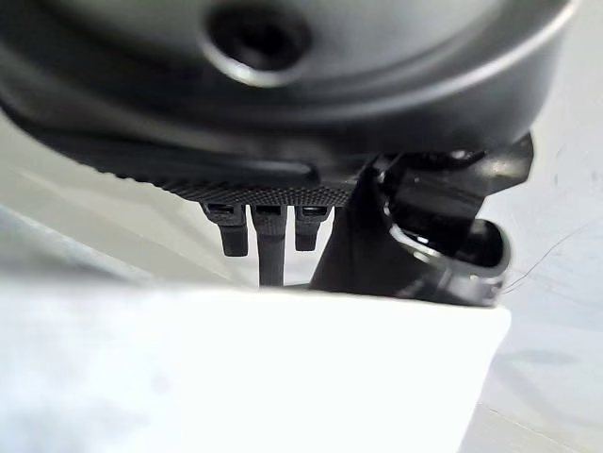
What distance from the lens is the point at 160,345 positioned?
0.063 meters

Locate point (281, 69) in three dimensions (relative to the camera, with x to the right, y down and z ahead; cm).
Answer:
(-0.5, -2.5, 4.2)

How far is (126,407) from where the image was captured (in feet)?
0.204

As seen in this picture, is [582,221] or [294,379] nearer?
[294,379]

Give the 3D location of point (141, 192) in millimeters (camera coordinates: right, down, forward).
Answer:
(-301, -79, 498)

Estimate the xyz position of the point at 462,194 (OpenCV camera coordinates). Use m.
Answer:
(0.031, -0.009, 0.061)

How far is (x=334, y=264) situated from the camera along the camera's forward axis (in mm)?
70

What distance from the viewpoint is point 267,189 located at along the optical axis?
67mm

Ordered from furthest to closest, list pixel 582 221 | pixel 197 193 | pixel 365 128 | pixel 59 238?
pixel 59 238
pixel 582 221
pixel 197 193
pixel 365 128

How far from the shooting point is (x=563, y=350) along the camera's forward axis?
0.368m

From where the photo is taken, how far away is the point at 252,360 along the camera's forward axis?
0.063m

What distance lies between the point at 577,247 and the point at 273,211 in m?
0.296

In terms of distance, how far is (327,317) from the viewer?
0.198ft

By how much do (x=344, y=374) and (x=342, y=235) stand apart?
3.0 centimetres

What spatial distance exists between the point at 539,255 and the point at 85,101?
0.351 m

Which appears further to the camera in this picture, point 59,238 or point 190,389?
point 59,238

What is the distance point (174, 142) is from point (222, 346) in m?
0.043

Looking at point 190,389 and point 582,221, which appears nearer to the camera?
point 190,389

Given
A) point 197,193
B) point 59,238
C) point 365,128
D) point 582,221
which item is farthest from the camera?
point 59,238

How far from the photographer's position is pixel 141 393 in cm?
6.3

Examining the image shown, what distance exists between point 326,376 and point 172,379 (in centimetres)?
3.4

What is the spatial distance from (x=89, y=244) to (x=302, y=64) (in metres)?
0.540

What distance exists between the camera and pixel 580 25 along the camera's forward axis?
0.142 metres
